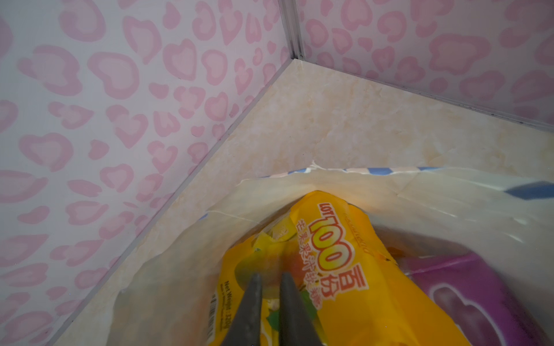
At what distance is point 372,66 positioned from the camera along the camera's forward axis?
0.50 meters

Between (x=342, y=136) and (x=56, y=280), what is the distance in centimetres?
67.8

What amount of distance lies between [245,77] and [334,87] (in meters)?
0.24

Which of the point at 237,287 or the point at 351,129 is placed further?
the point at 351,129

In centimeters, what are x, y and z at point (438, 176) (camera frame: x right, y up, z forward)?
(9.0, -0.2, 10.3)

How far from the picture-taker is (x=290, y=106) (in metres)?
0.50

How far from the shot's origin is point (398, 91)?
422 millimetres

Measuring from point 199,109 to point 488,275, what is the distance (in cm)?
51.5

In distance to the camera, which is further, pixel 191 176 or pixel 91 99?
pixel 191 176

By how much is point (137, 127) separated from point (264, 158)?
0.893ft

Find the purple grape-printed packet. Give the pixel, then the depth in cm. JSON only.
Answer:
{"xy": [468, 299], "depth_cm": 13.0}

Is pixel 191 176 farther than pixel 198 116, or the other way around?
pixel 191 176

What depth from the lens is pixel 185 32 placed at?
381mm

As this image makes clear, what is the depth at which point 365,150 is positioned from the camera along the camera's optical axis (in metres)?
0.39

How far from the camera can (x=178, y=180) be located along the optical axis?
0.52m

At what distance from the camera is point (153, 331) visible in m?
0.15

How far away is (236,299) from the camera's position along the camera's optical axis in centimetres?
17.1

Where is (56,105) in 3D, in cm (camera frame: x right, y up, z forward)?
(-33.4, 9.9, 30.3)
